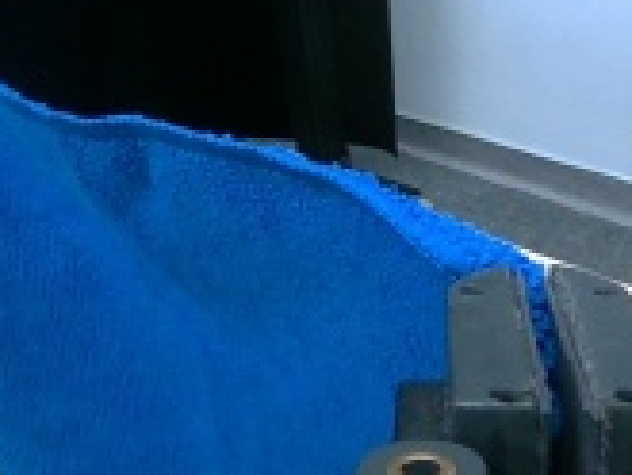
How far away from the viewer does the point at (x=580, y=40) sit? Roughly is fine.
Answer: Maybe 160 centimeters.
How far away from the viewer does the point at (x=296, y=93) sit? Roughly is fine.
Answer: Maybe 175 centimeters.
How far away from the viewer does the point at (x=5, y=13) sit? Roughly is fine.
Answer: Maybe 141 centimeters.
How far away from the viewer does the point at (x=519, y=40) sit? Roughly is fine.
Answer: Maybe 171 centimeters.
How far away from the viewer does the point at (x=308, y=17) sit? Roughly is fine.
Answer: Maybe 164 centimeters.
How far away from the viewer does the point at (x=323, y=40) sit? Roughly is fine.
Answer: Maybe 169 centimeters.
